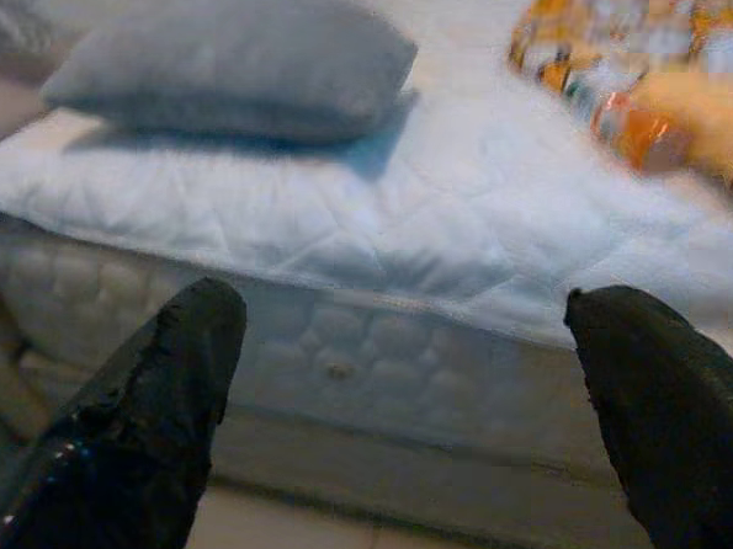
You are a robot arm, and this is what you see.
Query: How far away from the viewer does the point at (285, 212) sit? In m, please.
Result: 0.515 meters.
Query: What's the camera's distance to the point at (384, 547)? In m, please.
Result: 0.791 meters.
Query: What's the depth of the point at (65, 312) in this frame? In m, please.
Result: 0.653 meters.
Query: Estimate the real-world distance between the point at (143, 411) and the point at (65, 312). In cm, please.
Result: 69.2 centimeters.
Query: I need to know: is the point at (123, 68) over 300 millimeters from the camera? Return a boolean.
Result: True
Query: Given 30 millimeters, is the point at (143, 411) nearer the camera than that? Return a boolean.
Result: False
